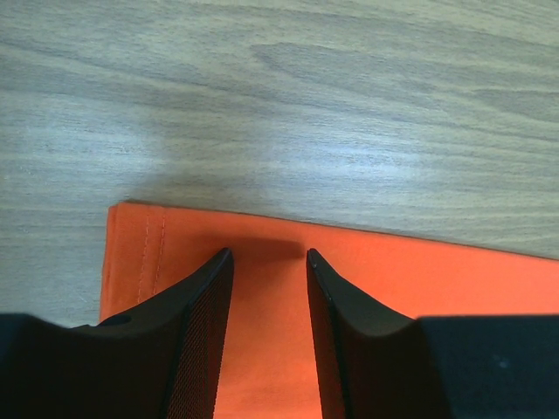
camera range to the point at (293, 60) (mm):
145
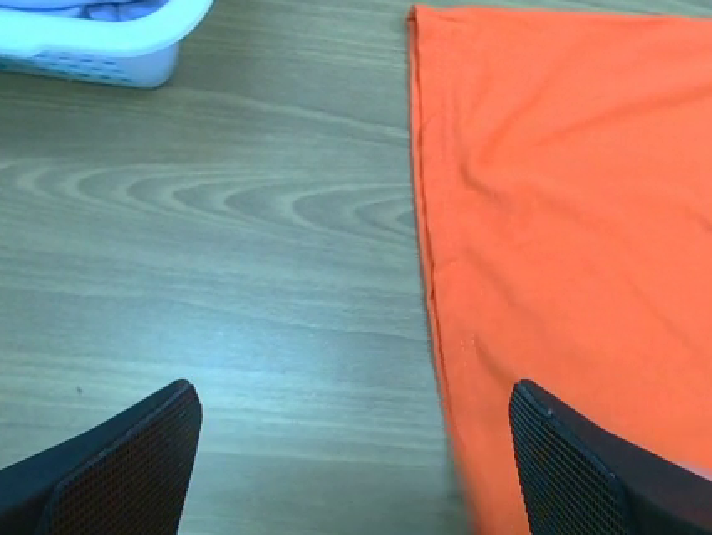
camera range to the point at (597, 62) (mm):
397
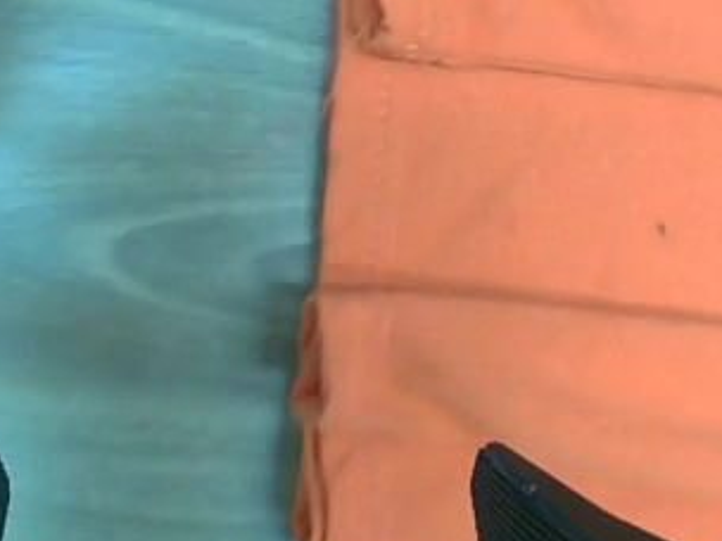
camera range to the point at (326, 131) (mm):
225
